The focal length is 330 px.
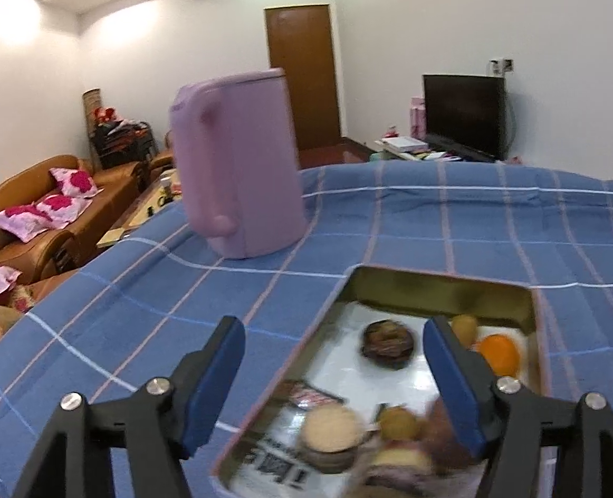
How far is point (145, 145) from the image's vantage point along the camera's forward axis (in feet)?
11.499

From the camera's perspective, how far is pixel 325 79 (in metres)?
3.989

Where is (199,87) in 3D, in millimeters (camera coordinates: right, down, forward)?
(-105, -153, 271)

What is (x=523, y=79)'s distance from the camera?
47.17 inches

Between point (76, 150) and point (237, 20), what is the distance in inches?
103.09

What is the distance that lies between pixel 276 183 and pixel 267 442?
0.285m

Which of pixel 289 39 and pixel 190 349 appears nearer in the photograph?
pixel 190 349

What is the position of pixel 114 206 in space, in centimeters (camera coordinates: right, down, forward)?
(-160.4, -33.9, 232.5)

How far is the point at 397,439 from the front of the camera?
14.6 cm

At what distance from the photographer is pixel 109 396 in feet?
0.678

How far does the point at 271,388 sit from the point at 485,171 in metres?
0.402

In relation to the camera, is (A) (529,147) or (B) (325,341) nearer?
(B) (325,341)

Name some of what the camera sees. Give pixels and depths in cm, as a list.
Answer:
- tin box (534, 326): 17.3 cm
- blue cloth (394, 216): 41.6 cm

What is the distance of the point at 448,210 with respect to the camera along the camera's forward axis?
0.395m

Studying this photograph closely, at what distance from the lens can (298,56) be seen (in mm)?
3776

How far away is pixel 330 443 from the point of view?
5.65 inches

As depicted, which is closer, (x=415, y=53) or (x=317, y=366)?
(x=317, y=366)

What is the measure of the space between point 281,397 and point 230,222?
0.229 meters
